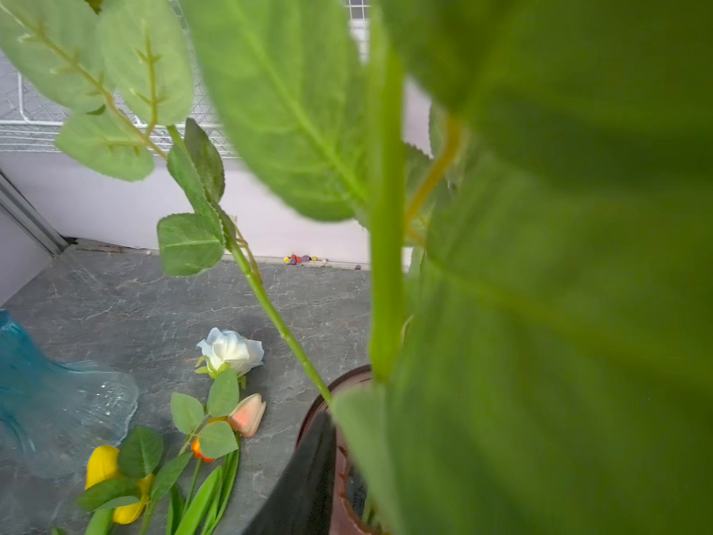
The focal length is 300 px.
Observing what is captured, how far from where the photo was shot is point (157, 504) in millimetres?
347

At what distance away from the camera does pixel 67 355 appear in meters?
0.487

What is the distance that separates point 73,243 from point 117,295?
237 mm

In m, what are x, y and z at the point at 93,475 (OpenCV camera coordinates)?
(-0.276, 0.204, 0.333)

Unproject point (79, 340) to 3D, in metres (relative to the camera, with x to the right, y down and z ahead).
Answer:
(-0.444, 0.109, 0.503)

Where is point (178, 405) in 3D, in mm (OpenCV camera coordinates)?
(-210, 153, 369)

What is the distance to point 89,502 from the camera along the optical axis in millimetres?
317

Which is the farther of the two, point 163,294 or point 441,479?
point 163,294

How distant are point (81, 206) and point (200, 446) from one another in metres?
0.518

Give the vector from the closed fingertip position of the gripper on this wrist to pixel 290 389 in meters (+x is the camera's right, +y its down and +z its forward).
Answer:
(-0.093, 0.107, 0.321)

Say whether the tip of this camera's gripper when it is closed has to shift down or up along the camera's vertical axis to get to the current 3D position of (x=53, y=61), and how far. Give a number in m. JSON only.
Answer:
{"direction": "up", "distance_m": 0.131}

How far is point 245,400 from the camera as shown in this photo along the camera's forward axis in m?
0.388

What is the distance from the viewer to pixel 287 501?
63 millimetres

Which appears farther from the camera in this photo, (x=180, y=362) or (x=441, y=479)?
(x=180, y=362)

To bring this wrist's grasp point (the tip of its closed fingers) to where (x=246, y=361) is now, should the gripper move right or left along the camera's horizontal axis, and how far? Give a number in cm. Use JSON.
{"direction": "left", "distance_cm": 14.8}

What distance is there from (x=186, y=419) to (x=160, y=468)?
0.195 feet

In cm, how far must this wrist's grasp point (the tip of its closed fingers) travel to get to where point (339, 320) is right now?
38.8

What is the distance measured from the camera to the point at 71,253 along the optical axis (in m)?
0.655

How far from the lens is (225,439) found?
35.0 centimetres

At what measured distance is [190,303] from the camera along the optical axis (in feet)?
1.753

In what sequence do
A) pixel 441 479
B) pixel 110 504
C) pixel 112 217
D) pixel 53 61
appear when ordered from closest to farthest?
1. pixel 441 479
2. pixel 53 61
3. pixel 110 504
4. pixel 112 217

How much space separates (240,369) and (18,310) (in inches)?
18.82

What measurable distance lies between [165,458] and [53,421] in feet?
0.385

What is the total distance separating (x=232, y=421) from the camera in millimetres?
370

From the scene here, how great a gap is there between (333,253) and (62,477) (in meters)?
0.434

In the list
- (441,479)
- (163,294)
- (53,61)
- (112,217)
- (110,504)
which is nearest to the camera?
(441,479)

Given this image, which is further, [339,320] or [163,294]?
[163,294]
